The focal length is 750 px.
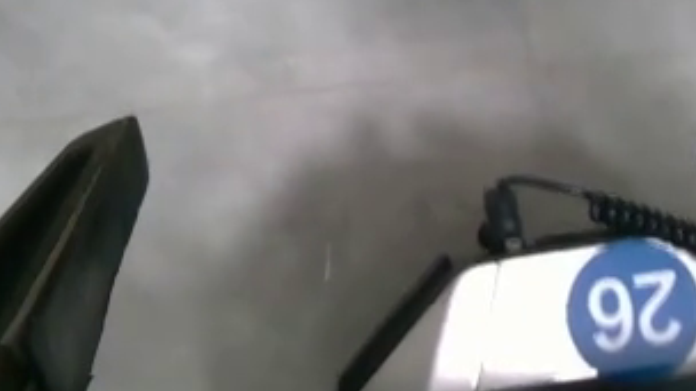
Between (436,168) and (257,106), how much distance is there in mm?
186

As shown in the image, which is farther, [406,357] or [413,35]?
[413,35]

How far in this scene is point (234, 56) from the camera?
72.2 centimetres

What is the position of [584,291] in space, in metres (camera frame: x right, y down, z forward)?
(0.157, 0.064, 0.485)

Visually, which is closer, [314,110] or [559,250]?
[559,250]

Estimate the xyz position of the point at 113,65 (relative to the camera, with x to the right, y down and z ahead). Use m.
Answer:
(-0.224, -0.125, 0.711)

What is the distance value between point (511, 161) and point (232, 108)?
0.282 meters

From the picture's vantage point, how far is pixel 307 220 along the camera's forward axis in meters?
0.727

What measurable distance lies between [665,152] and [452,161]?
0.737 ft

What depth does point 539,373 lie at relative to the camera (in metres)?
0.481

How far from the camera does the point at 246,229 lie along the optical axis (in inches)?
28.43

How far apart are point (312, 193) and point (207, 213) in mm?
103

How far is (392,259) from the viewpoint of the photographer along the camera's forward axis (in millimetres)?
734

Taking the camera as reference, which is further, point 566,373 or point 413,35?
point 413,35

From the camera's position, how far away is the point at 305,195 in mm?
727

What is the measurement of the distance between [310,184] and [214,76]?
140 millimetres

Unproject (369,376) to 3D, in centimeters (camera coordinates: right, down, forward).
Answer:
(1.4, 11.7, 48.2)

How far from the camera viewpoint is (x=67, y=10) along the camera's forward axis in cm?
70.7

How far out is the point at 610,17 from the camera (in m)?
0.747

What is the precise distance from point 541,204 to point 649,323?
0.256 m

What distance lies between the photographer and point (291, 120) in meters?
0.725
